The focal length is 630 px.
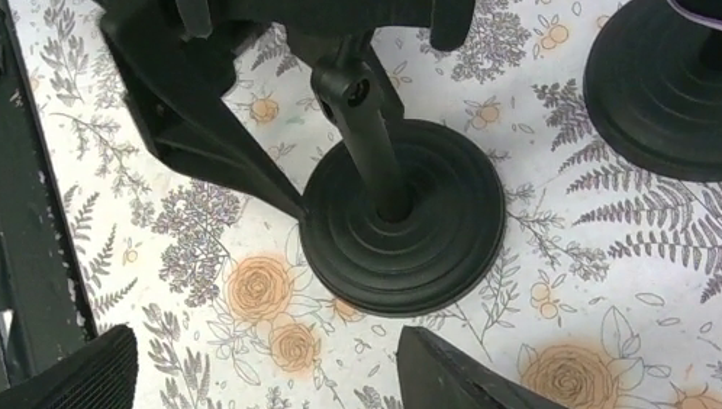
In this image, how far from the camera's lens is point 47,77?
455 mm

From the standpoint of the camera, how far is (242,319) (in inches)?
14.07

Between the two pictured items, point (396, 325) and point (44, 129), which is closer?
point (396, 325)

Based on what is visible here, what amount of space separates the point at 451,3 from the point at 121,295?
29.7 cm

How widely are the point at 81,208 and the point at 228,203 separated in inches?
4.27

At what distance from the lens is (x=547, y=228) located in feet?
1.130

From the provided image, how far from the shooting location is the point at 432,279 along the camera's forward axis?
33.0 centimetres

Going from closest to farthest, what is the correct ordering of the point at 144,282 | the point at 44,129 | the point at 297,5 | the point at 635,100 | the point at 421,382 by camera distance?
the point at 421,382, the point at 297,5, the point at 635,100, the point at 144,282, the point at 44,129

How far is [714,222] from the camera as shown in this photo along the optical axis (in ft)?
1.084

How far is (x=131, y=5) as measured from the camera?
22.8 cm

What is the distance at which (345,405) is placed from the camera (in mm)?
330

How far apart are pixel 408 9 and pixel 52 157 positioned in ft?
1.130

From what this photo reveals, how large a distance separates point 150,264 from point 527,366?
0.228 m

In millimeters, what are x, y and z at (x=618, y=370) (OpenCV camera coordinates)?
(122, 80, 313)

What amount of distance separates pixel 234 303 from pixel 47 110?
0.219 m

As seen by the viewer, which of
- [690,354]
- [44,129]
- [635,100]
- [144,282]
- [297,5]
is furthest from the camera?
[44,129]

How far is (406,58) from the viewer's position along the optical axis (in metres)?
0.397

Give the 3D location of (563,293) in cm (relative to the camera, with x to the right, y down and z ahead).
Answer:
(10.1, 4.6, 33.1)

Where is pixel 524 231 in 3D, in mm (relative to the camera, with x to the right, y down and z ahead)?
(85, 15, 346)

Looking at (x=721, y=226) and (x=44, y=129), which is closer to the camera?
(x=721, y=226)

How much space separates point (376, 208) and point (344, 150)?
0.163 feet

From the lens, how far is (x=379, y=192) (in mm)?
309
